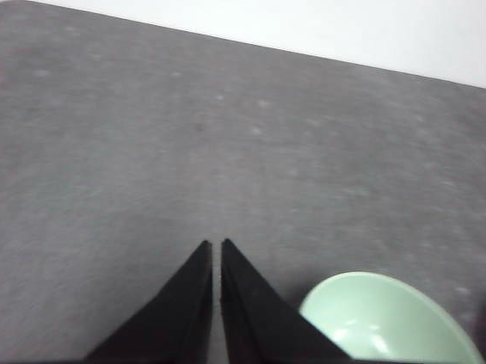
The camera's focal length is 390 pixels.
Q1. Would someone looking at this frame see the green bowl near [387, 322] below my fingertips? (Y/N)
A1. Y

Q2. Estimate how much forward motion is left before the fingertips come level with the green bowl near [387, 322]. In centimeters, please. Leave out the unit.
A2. 14.6

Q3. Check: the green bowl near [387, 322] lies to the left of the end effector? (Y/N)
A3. N

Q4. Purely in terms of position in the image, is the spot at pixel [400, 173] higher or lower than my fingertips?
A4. higher

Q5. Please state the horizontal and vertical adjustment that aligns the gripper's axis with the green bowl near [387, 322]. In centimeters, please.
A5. right by 13.6, down by 16.4

